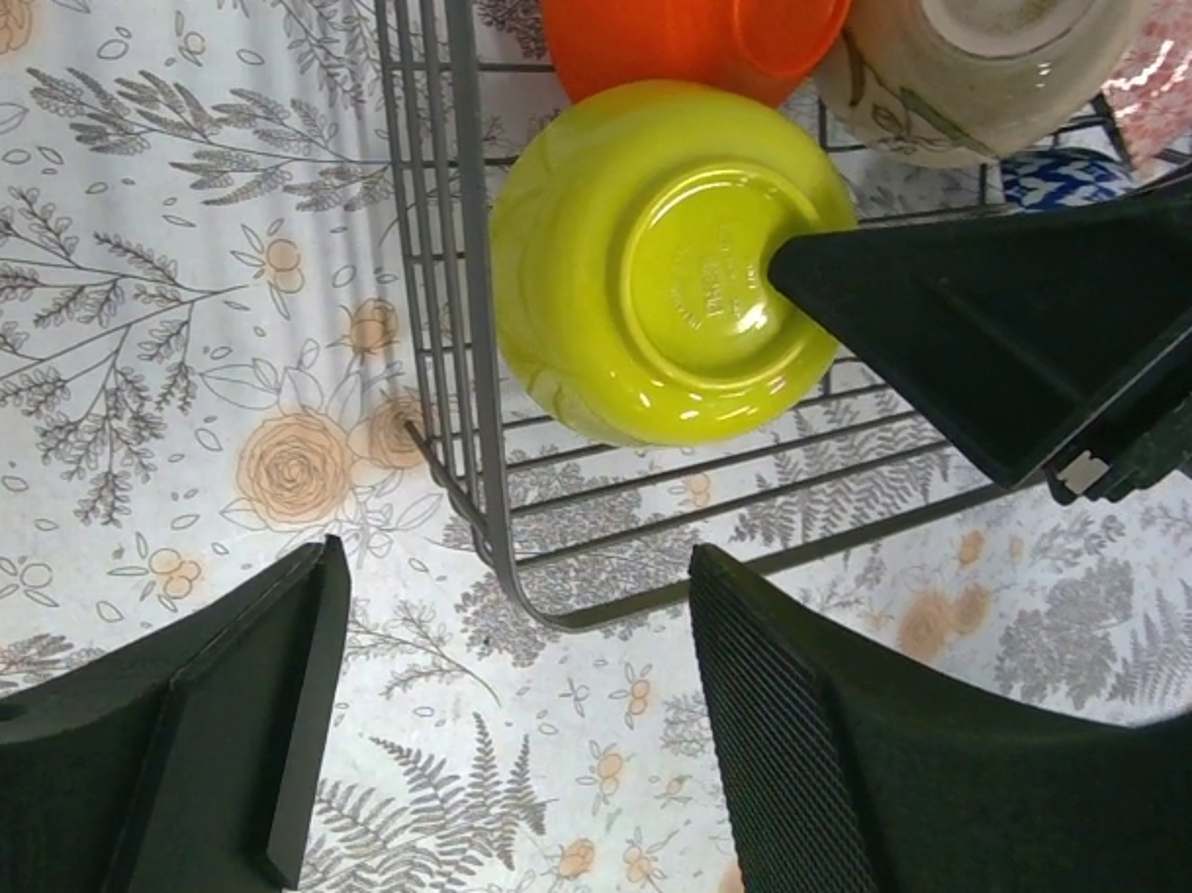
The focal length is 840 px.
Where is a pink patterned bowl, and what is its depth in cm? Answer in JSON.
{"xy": [1163, 85], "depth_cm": 31.8}
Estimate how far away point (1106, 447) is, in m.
0.192
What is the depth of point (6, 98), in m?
0.235
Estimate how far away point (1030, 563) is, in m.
0.514
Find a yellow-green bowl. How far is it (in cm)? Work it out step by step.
Location: (674, 181)
Endpoints: (673, 83), (673, 443)
Apparent size = 443 - 83 = 360 px
Physical size: about 9.6 cm
Distance from the camera = focal length * physical size / apparent size = 840 * 9.6 / 360 = 22.4 cm
